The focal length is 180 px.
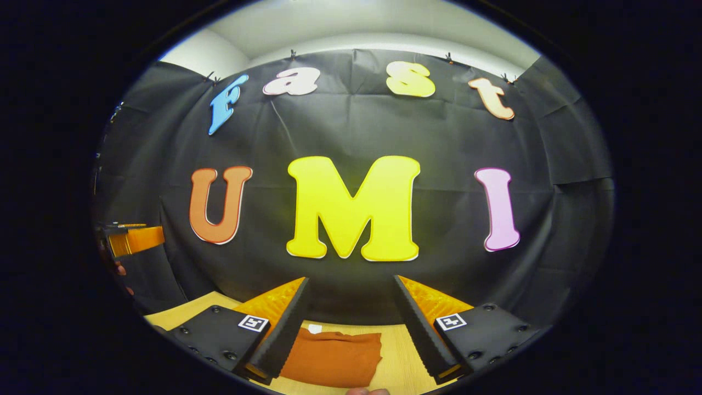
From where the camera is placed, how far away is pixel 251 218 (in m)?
0.456

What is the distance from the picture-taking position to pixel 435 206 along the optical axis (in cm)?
43.0

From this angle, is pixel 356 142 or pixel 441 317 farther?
pixel 356 142

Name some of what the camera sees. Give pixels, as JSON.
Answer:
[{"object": "garment", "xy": [335, 356]}, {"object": "table", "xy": [397, 362]}]

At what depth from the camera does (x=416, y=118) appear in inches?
19.13

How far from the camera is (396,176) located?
0.444 meters

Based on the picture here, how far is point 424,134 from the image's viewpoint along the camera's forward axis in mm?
472

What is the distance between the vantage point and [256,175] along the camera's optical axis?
18.68 inches

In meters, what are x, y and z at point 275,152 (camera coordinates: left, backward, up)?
(0.237, -0.482, 0.174)

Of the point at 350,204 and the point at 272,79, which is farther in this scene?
the point at 272,79

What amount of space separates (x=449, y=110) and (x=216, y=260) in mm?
1029

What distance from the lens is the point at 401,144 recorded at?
18.38 inches

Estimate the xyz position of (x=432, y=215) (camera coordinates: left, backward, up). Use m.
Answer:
(-0.213, -0.427, -0.041)

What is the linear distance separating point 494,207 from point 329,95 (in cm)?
70.5

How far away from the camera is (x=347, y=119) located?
493 millimetres

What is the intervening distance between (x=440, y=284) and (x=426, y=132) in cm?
52.3

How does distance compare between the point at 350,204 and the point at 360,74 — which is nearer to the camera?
the point at 350,204

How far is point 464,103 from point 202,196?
3.538 feet
